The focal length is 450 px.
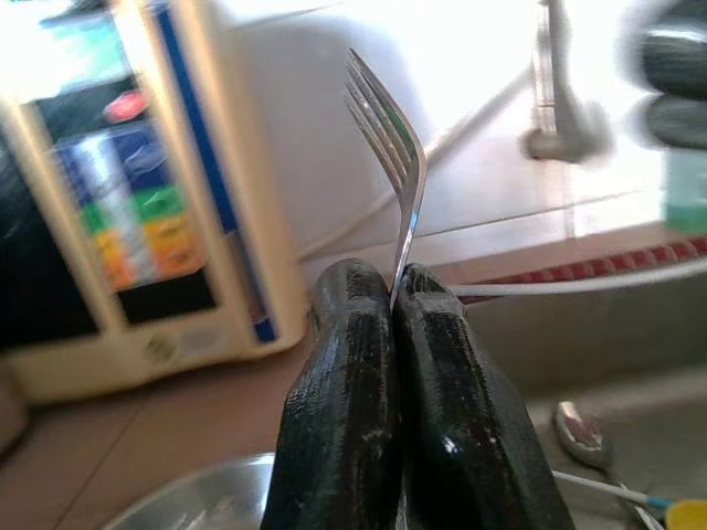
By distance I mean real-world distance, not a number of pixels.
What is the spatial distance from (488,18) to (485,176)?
15.1 cm

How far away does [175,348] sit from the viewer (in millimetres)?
330

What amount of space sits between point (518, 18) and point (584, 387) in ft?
1.209

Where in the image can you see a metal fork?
[388,156]

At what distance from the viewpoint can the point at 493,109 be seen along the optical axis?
0.450m

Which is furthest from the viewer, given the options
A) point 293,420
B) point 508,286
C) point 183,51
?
point 508,286

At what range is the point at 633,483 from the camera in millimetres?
375

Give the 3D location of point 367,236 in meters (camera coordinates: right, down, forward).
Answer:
(0.012, -0.032, 0.482)

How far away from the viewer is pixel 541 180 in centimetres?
47.5

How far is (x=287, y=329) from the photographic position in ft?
1.114

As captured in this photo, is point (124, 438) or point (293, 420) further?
point (124, 438)

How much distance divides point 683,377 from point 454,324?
1.613 feet

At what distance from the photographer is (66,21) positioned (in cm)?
26.1

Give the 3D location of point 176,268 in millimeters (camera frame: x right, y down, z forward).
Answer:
(-125, 1, 311)

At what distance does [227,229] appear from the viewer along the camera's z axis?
30.7 cm

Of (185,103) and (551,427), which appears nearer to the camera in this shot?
(185,103)

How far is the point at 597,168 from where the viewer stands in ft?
1.553

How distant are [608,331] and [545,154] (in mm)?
190
